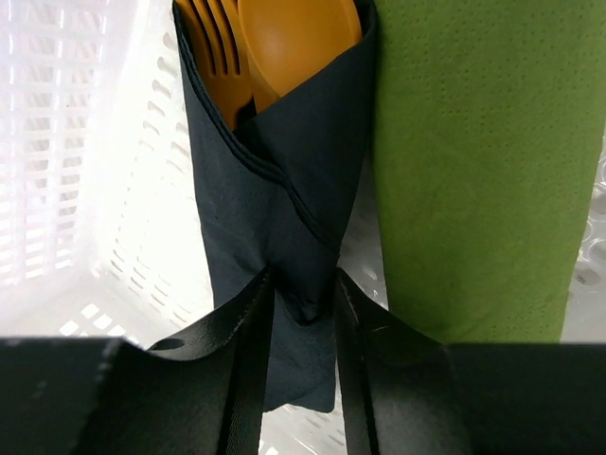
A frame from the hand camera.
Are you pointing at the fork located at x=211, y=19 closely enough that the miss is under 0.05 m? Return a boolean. false
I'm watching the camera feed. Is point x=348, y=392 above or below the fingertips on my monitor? below
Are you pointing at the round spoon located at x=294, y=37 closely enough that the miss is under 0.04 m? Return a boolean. false
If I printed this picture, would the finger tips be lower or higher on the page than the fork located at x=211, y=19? lower
